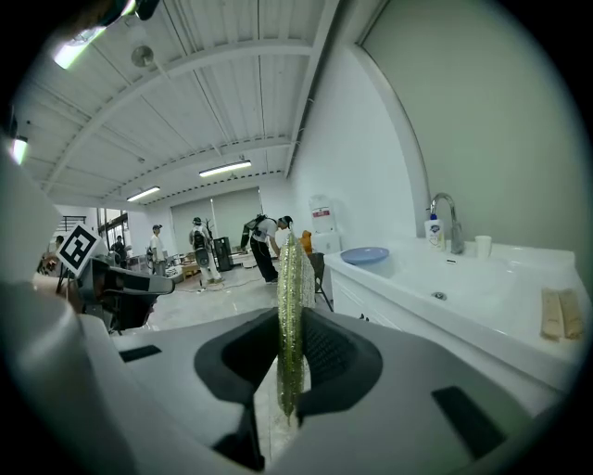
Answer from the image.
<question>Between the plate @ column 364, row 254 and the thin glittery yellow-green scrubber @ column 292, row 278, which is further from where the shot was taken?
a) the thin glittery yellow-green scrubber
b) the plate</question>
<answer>b</answer>
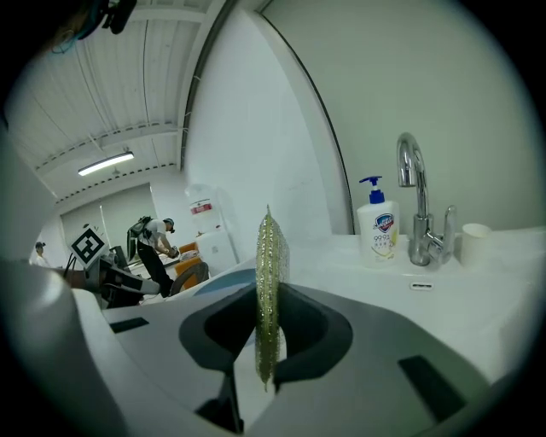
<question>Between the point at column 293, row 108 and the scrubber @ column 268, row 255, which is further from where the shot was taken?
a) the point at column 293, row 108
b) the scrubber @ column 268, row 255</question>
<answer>a</answer>
